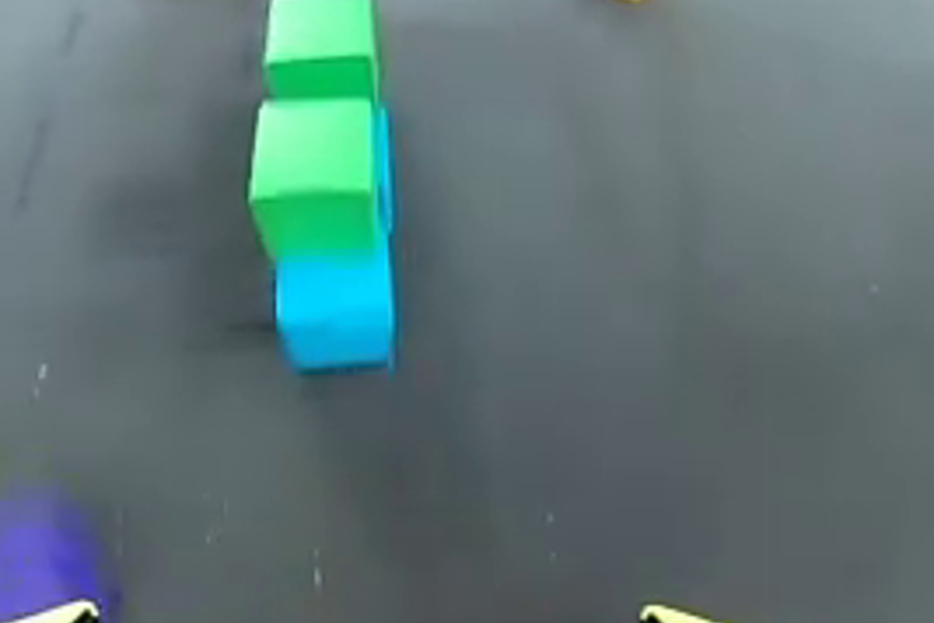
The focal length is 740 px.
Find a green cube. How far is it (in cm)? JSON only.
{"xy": [313, 190], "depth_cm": 17.1}
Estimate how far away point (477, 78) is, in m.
0.264
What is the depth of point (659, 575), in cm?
18.4
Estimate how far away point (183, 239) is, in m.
0.239
